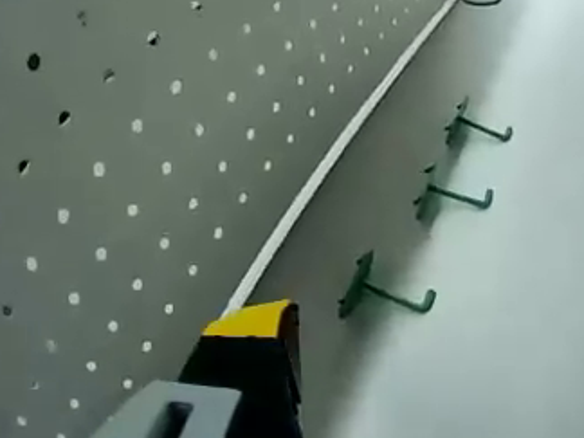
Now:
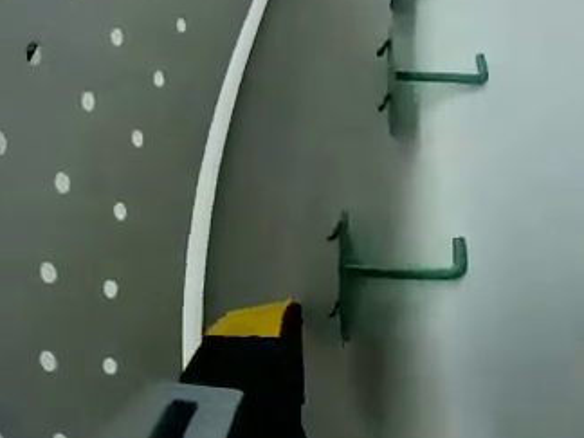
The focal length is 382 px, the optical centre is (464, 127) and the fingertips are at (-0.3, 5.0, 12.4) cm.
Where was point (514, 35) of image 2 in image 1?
[529, 181]
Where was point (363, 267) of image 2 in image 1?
[373, 285]
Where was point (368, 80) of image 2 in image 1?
[414, 185]
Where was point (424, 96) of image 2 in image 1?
[444, 205]
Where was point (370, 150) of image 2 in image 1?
[400, 224]
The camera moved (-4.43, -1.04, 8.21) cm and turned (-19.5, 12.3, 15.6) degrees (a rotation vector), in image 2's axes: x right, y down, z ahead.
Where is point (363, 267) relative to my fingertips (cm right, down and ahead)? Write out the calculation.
Same point in image 1: (373, 285)
Lens distortion: too large to triangulate
Depth ≈ 12.4 cm
Right of the camera ≈ -3.5 cm
Down from the camera ≈ 4.9 cm
Offset = (right, down, depth) − fingertips = (-3.5, 4.9, 12.4) − (-0.3, 5.0, 12.4) = (-3.2, -0.1, 0.0) cm
If I closed now, would that point be between the fingertips? maybe
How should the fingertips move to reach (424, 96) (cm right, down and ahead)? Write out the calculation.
Same point in image 1: (444, 205)
Lens distortion: small
Corrected for the turn = (444, 205) rotated by (19.5, -12.3, -15.6) degrees = (365, 89)
Disparity in x = 365 − 424 = -59 px
Pixels from centre = 365 − 464 = -99 px
Depth = (focal length × move right − pixels from centre × move ahead) / disparity = (382 × (-4.43) − (-99) × 8.21) / (-59) = (-1692.26 − (-812.79)) / (-59) = -879.47 / (-59) = 14.9 cm
Right of the camera = (x − centre x) × depth / focal length = (424 − 464) × 14.9 / 382 = -1.6 cm
Down from the camera = (y − centre y) × depth / focal length = (96 − 127) × 14.9 / 382 = -1.2 cm
Offset = (right, down, depth) − fingertips = (-1.6, -1.2, 14.9) − (-0.3, 5.0, 12.4) = (-1.3, -6.2, 2.5) cm
If I closed now, would that point be between the fingertips? no
